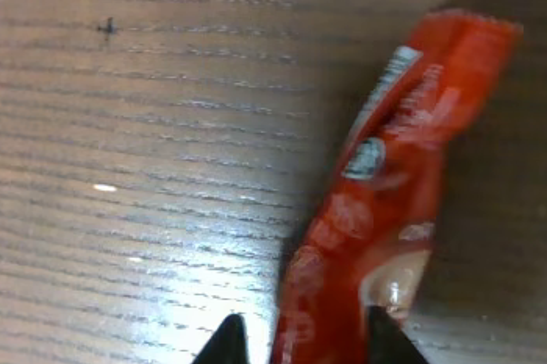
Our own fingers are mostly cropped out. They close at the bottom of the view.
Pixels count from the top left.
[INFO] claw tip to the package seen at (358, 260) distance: 2.2 cm
